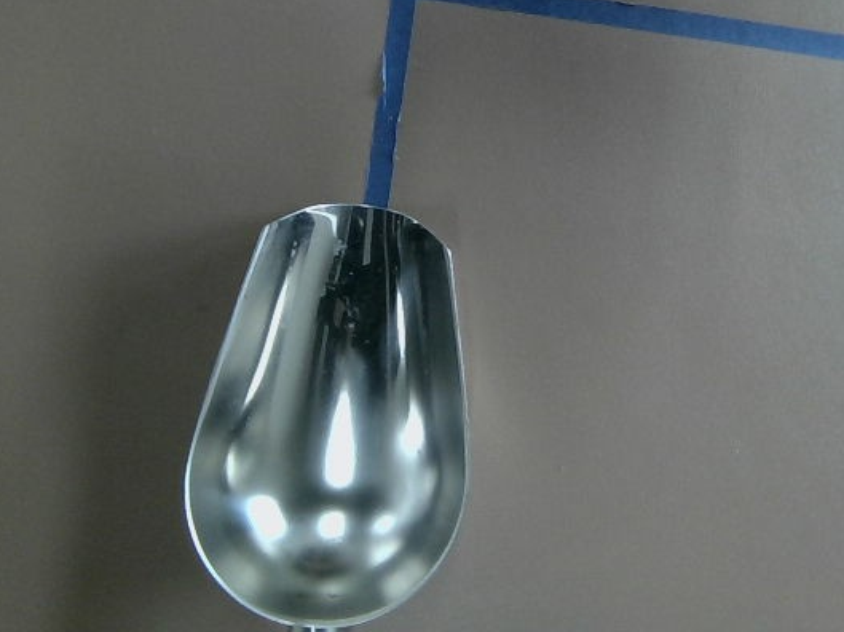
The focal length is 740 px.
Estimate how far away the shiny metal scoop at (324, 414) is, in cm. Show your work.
True size ≈ 9.5 cm
Opposite edges: (208, 391), (465, 442)
Size in the image = √((465 - 208)² + (442 - 391)²) = 262 px
Distance = focal length · true size / size in the image = 740 · 9.5 / 262 = 26.8 cm
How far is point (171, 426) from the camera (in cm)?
29.3
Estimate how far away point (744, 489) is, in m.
0.31
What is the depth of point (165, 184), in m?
0.29
